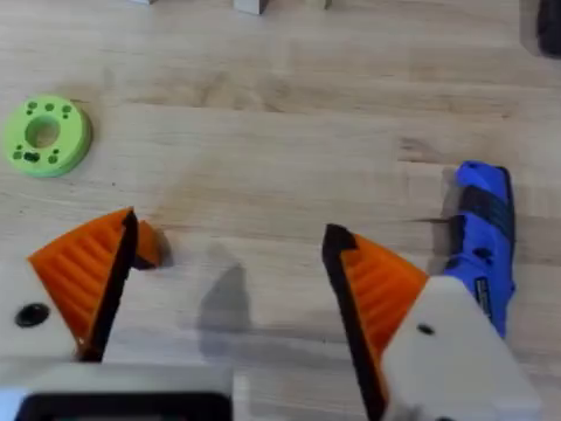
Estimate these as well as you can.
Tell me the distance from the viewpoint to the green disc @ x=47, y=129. about 46.1 centimeters
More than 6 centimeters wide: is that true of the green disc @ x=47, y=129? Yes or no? yes
